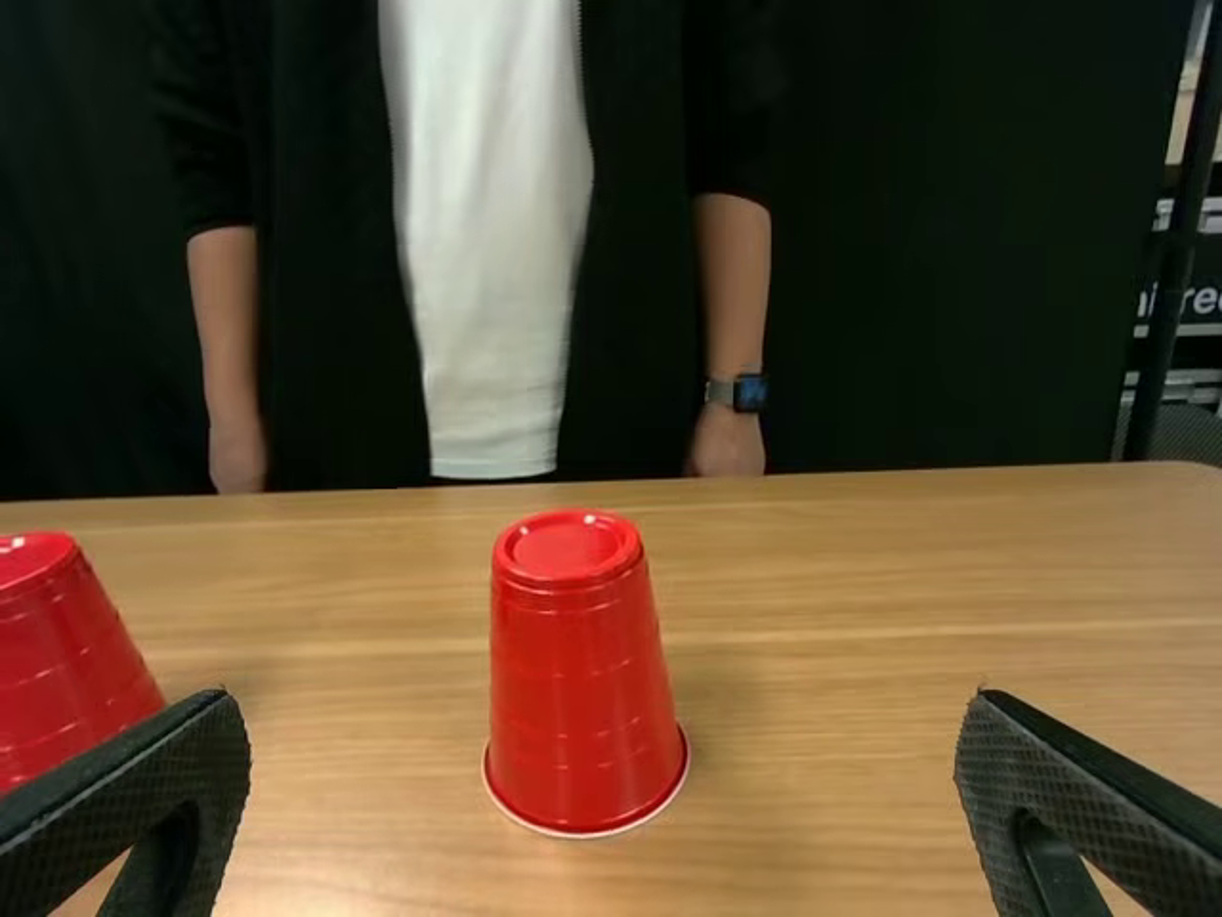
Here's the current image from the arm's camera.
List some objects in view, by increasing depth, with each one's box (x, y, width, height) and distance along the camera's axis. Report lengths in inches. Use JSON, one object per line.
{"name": "red plastic cup", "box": [483, 510, 206, 327], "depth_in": 11.9}
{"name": "red plastic cup", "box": [0, 533, 164, 262], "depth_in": 12.9}
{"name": "smartwatch", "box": [705, 373, 63, 42], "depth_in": 26.8}

